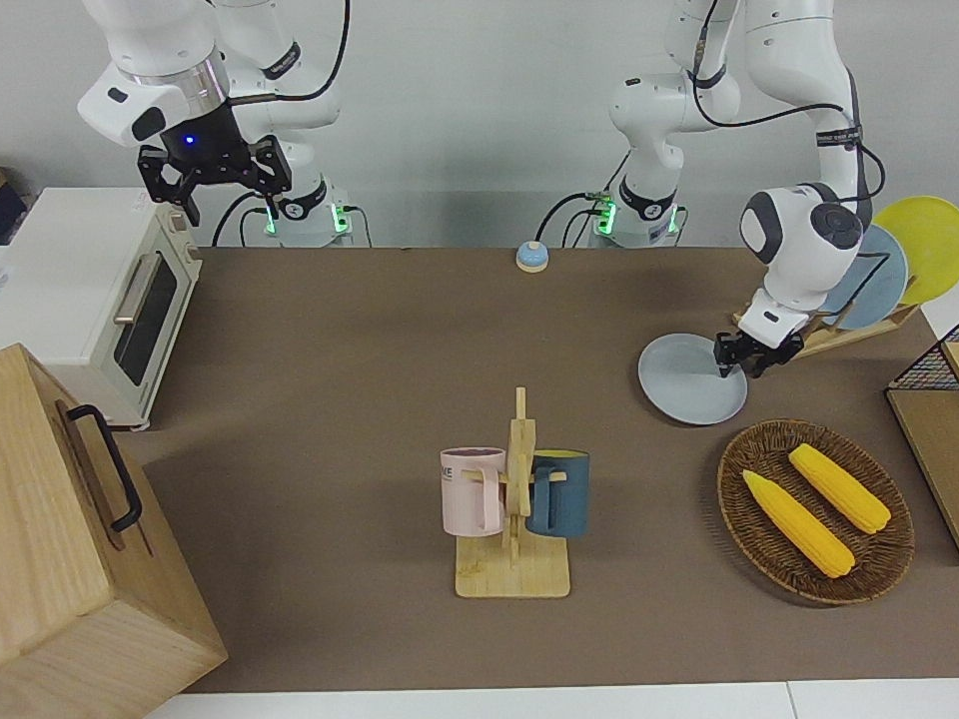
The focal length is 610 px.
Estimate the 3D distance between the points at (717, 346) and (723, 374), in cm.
7.5
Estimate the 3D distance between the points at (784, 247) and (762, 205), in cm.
7.3
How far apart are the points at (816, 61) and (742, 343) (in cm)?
41.1
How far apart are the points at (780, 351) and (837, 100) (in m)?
0.399
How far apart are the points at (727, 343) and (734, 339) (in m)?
0.013
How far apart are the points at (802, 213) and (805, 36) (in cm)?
22.4
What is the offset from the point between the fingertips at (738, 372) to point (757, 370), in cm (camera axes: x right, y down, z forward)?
2.9, -0.4, -1.1
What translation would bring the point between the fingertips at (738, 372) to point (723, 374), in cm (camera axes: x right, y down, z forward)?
-3.3, 0.3, -1.5
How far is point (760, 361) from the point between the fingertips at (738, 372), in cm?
4.1
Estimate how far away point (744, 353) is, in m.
1.007
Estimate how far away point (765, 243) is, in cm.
86.6
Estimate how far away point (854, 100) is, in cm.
84.8
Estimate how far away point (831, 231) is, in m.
0.785
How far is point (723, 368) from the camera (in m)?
1.058
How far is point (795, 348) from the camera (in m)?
1.005
